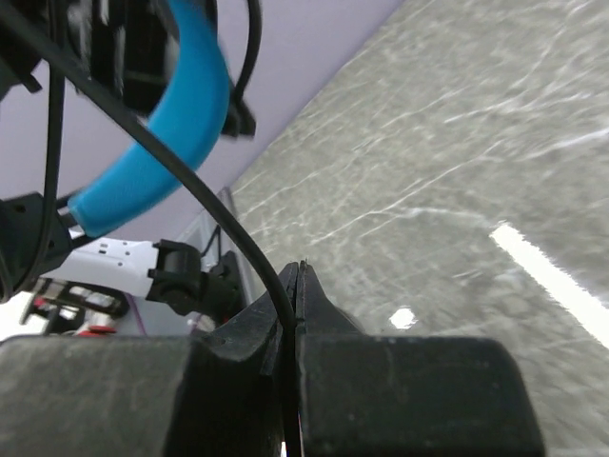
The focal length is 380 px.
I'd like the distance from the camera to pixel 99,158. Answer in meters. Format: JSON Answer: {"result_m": 0.697}
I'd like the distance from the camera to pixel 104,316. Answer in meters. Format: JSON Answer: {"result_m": 0.877}
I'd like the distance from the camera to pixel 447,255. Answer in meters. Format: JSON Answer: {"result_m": 0.396}
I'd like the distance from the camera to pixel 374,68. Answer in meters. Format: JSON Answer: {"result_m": 0.643}
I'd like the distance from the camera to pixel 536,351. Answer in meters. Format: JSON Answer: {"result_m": 0.304}
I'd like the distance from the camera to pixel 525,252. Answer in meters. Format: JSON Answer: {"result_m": 0.344}
